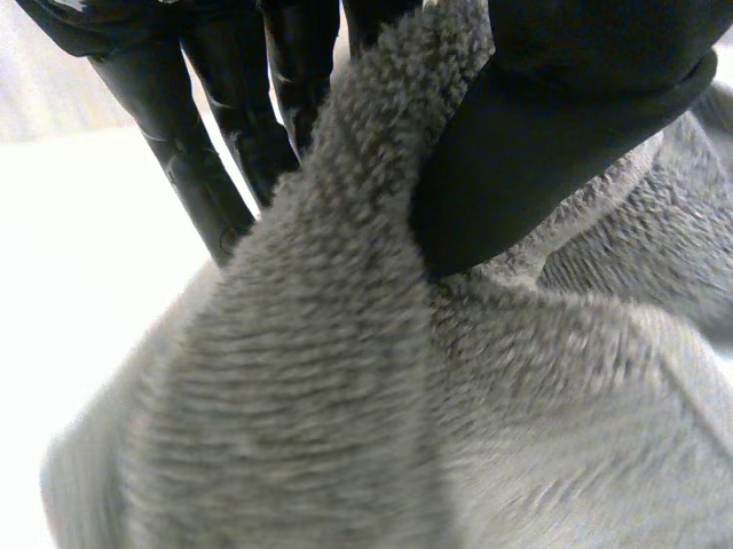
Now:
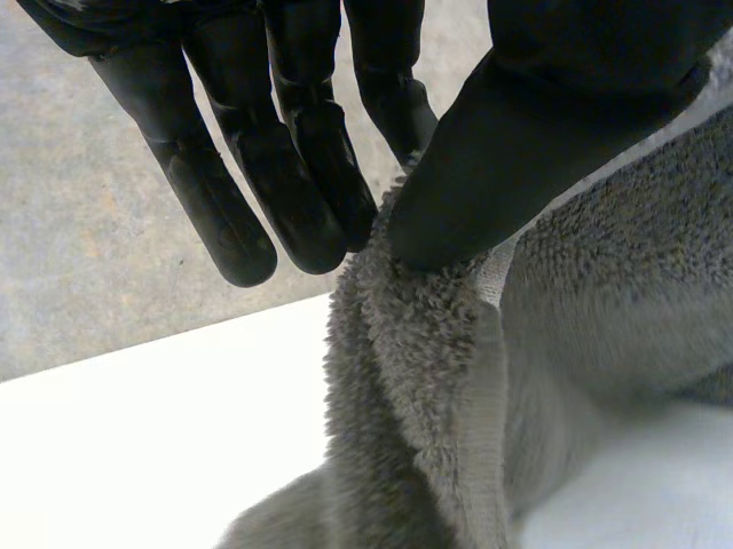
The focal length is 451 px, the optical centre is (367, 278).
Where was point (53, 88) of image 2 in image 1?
out of view
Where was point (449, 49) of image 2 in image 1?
out of view
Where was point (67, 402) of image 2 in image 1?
[98, 181]
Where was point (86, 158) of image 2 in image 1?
out of view
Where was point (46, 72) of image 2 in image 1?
out of view
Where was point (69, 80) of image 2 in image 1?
out of view
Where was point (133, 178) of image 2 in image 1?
out of view
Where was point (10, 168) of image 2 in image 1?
out of view
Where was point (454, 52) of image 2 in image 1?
out of view
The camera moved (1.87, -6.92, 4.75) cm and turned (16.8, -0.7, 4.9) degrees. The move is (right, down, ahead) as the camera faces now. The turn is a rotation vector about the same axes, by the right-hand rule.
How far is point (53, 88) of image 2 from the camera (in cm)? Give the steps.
In image 1: out of view, so can't triangulate
Estimated depth ≈ 55.0 cm
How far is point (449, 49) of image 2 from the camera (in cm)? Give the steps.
In image 1: out of view, so can't triangulate
Estimated depth ≈ 70.3 cm
